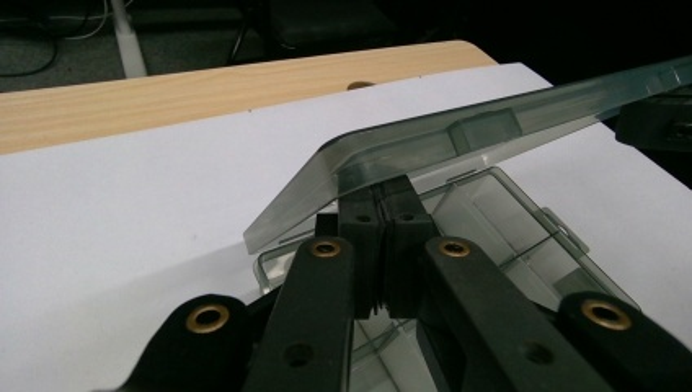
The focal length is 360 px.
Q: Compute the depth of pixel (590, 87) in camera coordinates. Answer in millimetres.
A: 122 millimetres
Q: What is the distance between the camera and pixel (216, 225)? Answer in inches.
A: 9.4 inches
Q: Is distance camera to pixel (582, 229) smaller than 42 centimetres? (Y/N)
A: Y
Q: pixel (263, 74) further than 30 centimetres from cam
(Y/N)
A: Y
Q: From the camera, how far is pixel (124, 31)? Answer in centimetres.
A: 132.9 centimetres
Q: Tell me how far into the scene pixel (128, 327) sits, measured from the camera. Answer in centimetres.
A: 19.0 centimetres
